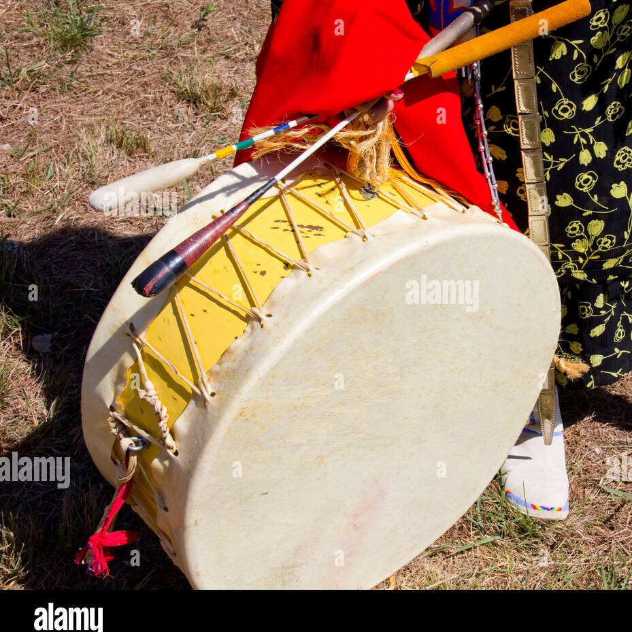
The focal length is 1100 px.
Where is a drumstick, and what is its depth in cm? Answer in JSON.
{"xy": [174, 171], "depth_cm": 138.5}
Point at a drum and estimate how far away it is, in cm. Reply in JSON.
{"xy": [318, 378], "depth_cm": 138.6}
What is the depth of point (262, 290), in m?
1.36
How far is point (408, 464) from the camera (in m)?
1.56
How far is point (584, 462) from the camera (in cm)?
205.0
